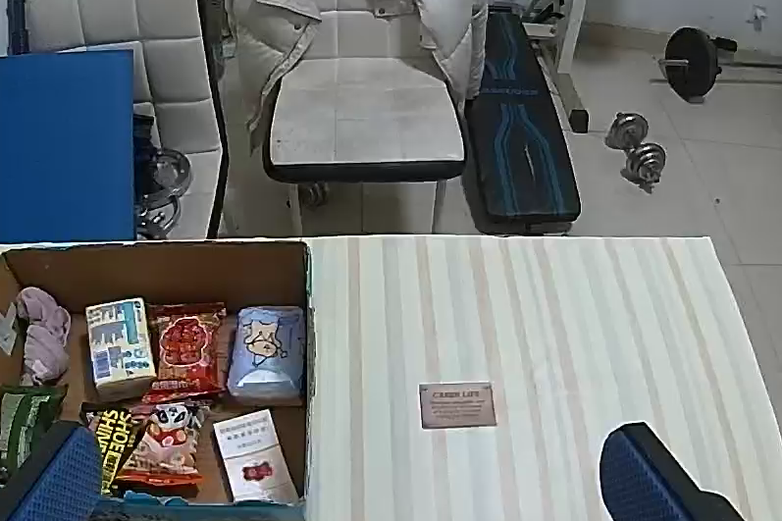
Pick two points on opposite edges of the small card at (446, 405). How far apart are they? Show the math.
True size ≈ 7.4 cm
Edge pixels: (420, 407), (494, 403)
Size in the image = √((494 - 420)² + (407 - 403)²) = 74 px
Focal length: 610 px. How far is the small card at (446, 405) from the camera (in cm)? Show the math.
Depth = focal length × true size / size in the image = 610 × 7.4 / 74 = 61.0 cm
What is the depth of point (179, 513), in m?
0.418
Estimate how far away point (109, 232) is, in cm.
102.1
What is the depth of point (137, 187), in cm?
113.9
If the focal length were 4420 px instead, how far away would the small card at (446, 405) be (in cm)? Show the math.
Depth = focal length × true size / size in the image = 4420 × 7.4 / 74 = 442.0 cm
